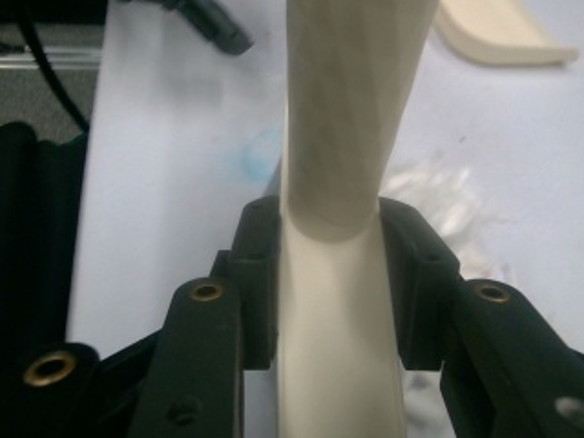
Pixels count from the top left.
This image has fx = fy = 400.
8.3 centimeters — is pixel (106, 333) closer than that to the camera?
no
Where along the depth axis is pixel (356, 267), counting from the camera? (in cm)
~9.3 centimeters
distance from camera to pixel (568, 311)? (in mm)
~196 millimeters
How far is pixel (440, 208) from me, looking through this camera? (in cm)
~21.5 centimeters
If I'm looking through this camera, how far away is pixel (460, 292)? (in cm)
~7.4 centimeters
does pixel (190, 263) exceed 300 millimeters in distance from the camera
no
